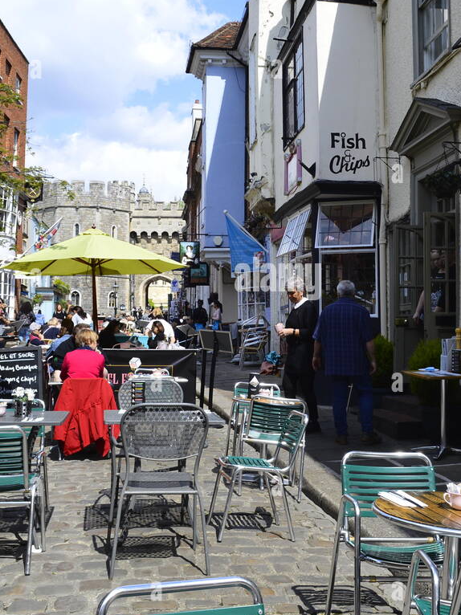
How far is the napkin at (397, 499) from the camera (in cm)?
351.0
